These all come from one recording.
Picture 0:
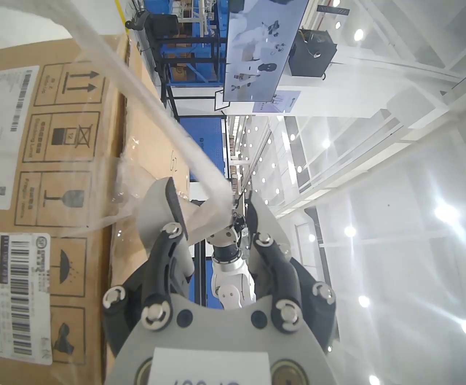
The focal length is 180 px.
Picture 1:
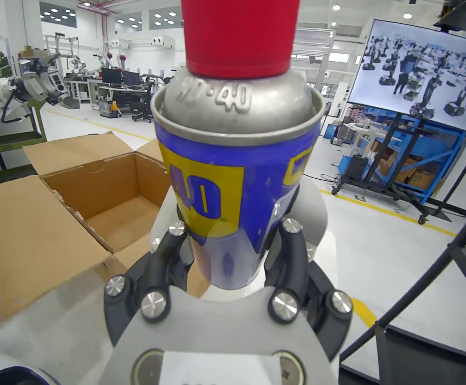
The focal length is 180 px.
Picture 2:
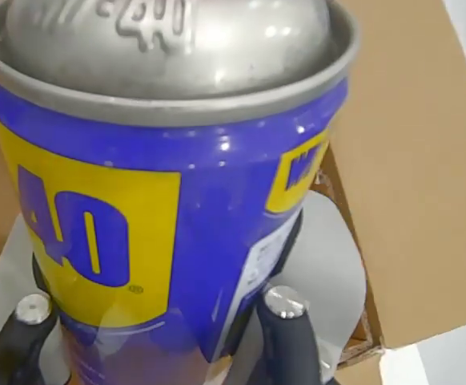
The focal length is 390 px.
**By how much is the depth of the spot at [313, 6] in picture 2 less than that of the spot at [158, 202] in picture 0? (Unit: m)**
0.03 metres

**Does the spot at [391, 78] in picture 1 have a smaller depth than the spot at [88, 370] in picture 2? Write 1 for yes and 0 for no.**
0

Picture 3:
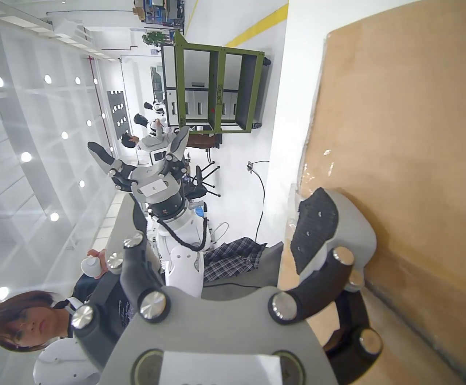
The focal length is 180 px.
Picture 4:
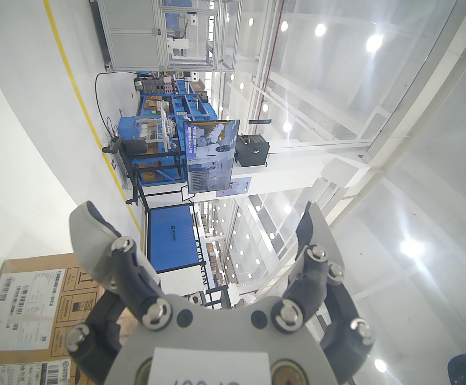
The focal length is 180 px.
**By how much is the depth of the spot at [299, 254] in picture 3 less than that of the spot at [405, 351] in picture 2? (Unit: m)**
0.43 metres

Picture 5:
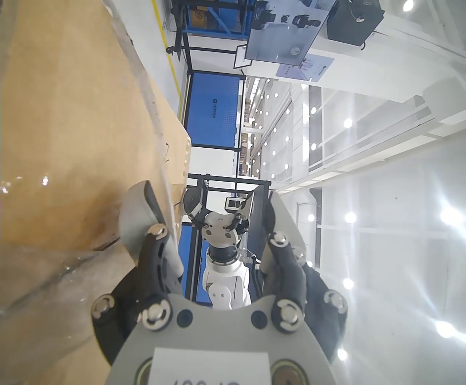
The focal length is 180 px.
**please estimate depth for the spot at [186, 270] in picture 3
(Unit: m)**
0.34 metres

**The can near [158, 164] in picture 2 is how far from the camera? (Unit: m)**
0.05 metres

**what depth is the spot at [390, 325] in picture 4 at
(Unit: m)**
3.37 metres

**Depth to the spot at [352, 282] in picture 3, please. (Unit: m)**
0.07 metres

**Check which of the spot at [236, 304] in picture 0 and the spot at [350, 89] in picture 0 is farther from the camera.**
The spot at [350, 89] in picture 0

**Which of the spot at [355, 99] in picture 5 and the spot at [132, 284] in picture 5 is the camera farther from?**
The spot at [355, 99] in picture 5

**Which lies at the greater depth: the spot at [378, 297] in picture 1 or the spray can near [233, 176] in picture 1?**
The spot at [378, 297] in picture 1

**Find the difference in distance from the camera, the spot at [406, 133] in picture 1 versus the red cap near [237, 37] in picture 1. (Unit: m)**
1.94 metres

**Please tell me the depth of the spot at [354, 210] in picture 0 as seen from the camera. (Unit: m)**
4.55 metres

